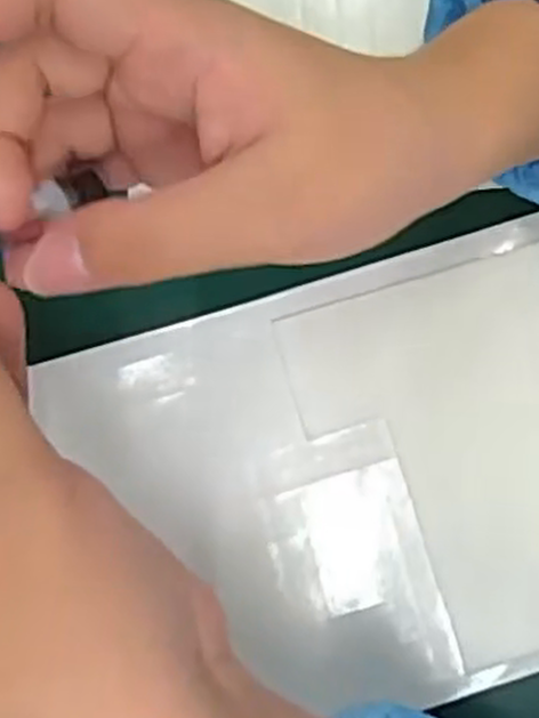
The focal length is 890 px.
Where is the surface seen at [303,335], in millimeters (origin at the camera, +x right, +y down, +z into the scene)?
(13, -10, 337)

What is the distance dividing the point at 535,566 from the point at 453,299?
99 millimetres

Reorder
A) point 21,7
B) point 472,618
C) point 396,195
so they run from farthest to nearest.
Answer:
point 472,618, point 396,195, point 21,7

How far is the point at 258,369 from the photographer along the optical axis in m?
0.338

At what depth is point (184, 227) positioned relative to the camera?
0.222 m

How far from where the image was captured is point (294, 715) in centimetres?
24.7

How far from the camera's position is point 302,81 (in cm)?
22.5

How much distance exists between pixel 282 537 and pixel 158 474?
50mm

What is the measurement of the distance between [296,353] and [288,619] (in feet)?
0.297

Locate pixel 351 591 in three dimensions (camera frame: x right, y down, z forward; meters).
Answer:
(0.029, 0.079, 0.335)

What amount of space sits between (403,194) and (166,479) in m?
0.146

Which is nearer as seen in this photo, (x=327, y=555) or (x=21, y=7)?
(x=21, y=7)

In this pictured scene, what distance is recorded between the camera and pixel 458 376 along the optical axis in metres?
0.342

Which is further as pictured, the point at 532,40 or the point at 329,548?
the point at 329,548

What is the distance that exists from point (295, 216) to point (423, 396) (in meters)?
0.134

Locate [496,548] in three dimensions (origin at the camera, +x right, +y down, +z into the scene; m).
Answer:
(0.082, 0.066, 0.338)

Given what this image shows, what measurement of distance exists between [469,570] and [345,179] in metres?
0.168

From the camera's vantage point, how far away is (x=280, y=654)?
0.328 metres

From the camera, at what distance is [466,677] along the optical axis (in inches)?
12.93

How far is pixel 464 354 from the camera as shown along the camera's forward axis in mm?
342

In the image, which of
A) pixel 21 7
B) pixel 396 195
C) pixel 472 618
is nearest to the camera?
pixel 21 7

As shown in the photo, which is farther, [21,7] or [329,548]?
[329,548]

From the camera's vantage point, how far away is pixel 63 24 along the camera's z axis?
217 mm
